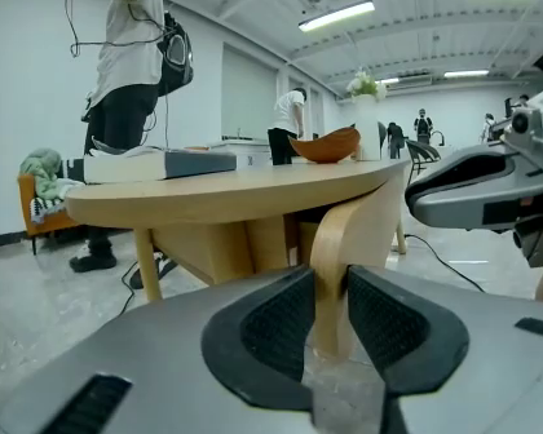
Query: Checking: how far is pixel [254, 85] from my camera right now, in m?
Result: Pixel [254, 85] sits about 3.24 metres away.
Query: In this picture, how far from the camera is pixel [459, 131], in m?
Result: It's 3.23 metres away.
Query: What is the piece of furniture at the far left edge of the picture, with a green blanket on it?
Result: It is an orange chair.
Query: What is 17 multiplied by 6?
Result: 17 multiplied by 6 is 102.
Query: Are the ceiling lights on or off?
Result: The ceiling lights are on.
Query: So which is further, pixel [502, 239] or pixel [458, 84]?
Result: The more distant is pixel [458, 84].
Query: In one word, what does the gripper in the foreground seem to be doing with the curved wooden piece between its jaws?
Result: Grasping
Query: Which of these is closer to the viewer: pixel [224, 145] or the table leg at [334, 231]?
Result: The table leg at [334, 231] is closer to the camera.
